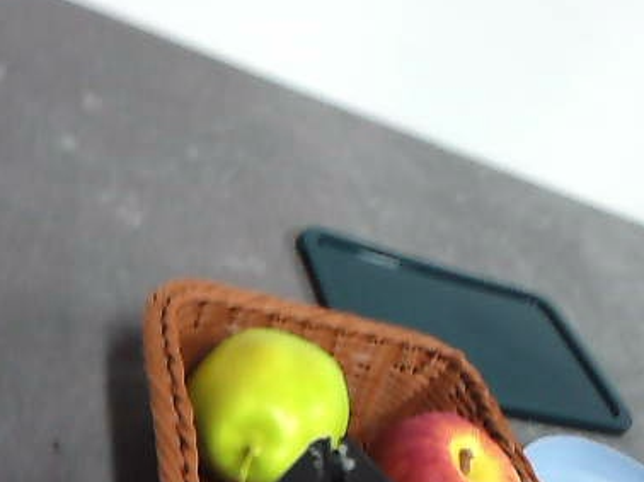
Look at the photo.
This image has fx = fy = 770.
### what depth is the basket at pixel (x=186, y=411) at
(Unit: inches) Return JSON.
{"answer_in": 11.4}

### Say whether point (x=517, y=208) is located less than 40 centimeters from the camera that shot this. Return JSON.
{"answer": false}

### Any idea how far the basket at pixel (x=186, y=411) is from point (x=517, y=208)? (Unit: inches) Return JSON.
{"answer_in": 26.4}

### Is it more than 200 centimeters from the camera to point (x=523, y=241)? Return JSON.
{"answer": false}

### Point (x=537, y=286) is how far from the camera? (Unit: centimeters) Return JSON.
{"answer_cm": 73.6}

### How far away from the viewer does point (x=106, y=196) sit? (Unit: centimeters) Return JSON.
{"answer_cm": 50.3}

